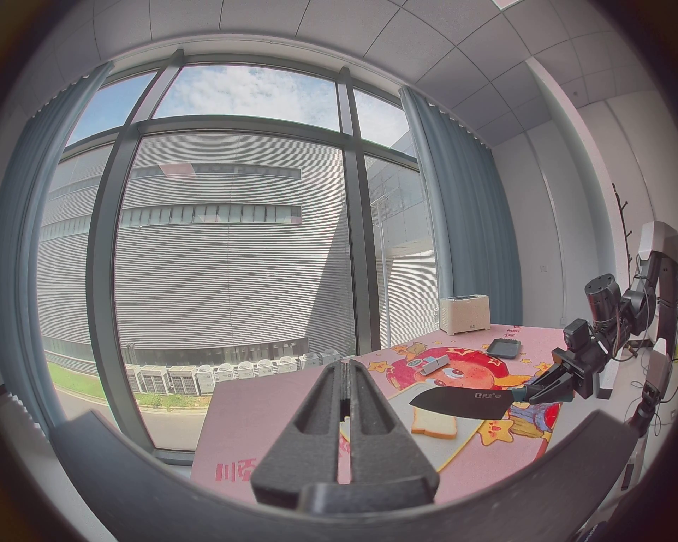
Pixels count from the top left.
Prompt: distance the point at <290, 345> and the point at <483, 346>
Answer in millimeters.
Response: 929mm

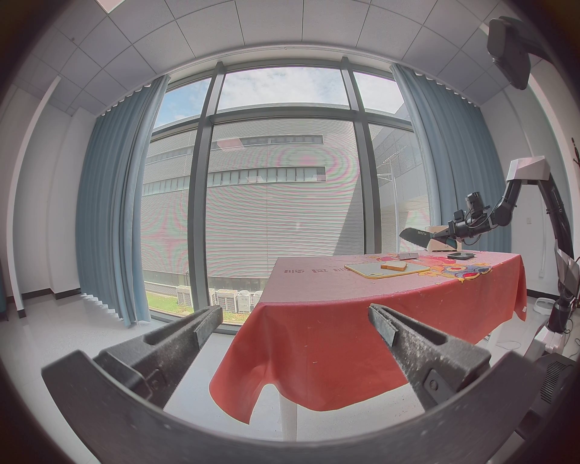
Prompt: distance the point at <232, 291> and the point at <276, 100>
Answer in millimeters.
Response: 1877mm

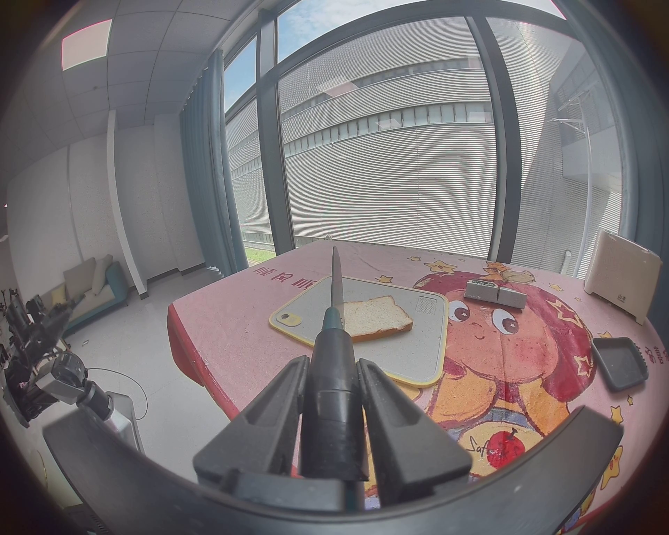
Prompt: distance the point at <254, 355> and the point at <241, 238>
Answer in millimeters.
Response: 1812mm

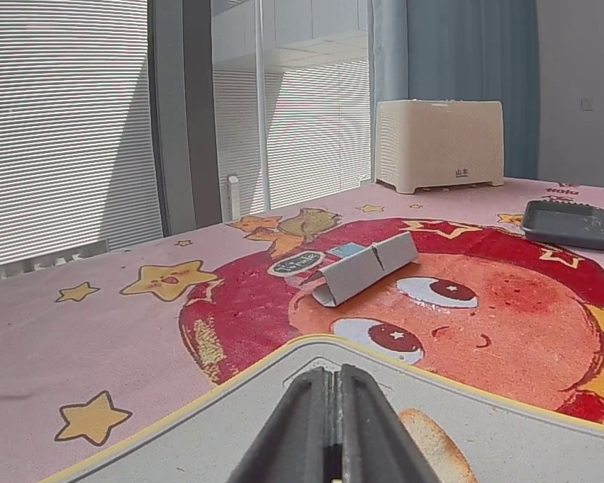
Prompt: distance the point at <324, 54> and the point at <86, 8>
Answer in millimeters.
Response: 701mm

